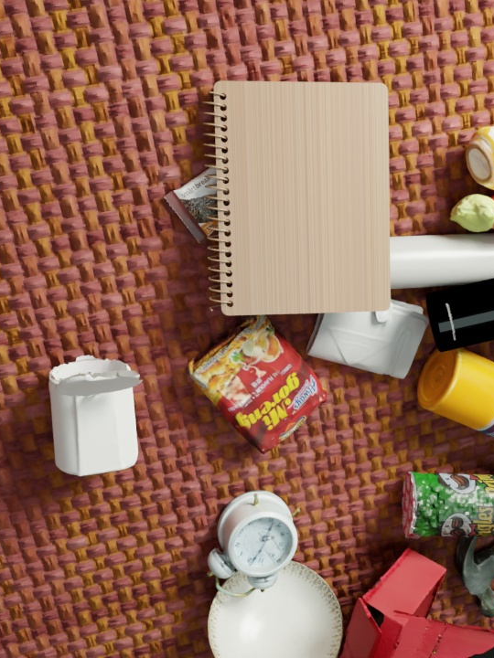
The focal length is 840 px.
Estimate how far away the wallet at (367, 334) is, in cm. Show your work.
Opposite edges: (316, 319), (419, 346)
True span: about 11.0 cm
Apparent span = sqrt((419 - 316)^2 + (346 - 319)^2) = 106 px
Depth = focal length * true span / apparent span = 840 * 11.0 / 106 = 87.2 cm
